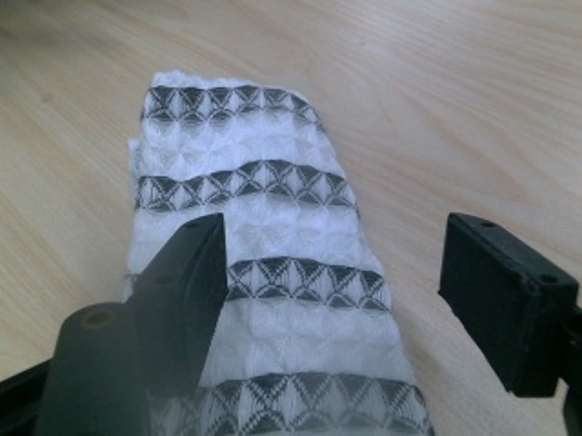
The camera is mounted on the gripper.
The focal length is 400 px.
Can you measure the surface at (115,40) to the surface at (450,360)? Just about 22.7 centimeters.
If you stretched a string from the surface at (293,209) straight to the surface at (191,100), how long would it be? Close to 5.9 centimeters.
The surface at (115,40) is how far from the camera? Roughly 22.0 centimeters.
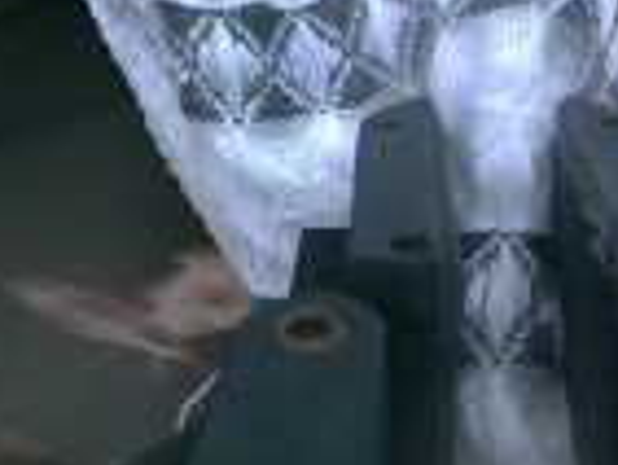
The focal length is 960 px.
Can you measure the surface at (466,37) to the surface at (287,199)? Just about 2.5 centimeters.
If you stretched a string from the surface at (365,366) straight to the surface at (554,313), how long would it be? Close to 3.2 centimeters.
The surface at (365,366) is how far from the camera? Roughly 6.7 centimeters.
